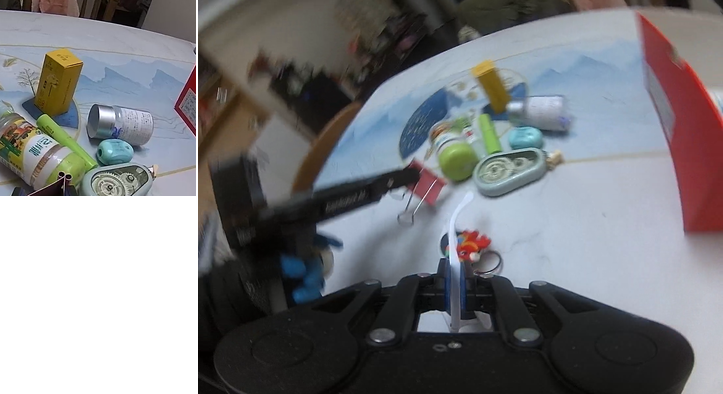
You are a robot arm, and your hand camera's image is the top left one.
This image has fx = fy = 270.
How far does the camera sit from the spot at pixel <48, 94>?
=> Approx. 0.31 metres.
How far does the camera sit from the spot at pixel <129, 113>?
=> Approx. 0.30 metres.
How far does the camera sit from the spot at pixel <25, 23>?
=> Approx. 0.55 metres.
